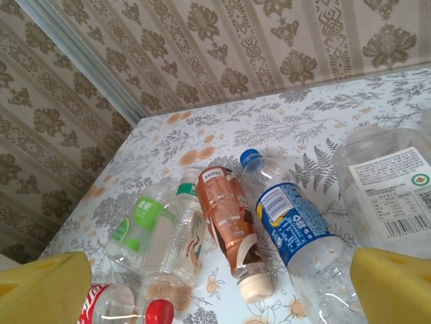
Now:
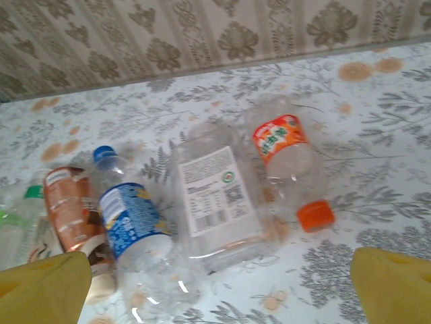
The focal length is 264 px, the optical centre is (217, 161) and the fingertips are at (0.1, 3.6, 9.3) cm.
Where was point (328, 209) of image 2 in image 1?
out of view
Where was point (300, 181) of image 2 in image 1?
out of view
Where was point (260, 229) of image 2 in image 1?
out of view
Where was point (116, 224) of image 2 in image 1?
[285, 221]
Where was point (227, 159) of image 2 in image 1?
[413, 161]
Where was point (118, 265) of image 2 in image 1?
[288, 263]
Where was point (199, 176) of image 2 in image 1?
[377, 178]
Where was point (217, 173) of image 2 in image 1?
[402, 175]
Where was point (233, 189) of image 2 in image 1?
out of view
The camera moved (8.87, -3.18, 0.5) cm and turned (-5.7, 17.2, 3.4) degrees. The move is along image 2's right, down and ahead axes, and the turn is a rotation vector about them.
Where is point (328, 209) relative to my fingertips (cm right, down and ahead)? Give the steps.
Same point in image 1: out of view, so can't triangulate
Depth ≈ 22.7 cm
Right of the camera = (x − centre x) × depth ÷ focal length = (328 − 217) × 22.7 ÷ 264 = 9.5 cm
Down from the camera = (y − centre y) × depth ÷ focal length = (209 − 161) × 22.7 ÷ 264 = 4.1 cm
From the fingertips = (right, down, depth) − fingertips = (9.5, 4.1, 22.7) − (0.1, 3.6, 9.3) = (9.4, 0.5, 13.4) cm
Between the fingers? no
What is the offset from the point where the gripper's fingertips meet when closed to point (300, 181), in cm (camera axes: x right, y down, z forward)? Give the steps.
Same point in image 1: out of view, so can't triangulate
Depth ≈ 23.5 cm
Right of the camera = (x − centre x) × depth ÷ focal length = (300 − 217) × 23.5 ÷ 264 = 7.4 cm
Down from the camera = (y − centre y) × depth ÷ focal length = (181 − 161) × 23.5 ÷ 264 = 1.8 cm
From the fingertips = (right, down, depth) − fingertips = (7.4, 1.8, 23.5) − (0.1, 3.6, 9.3) = (7.3, -1.8, 14.2) cm
Between the fingers? no
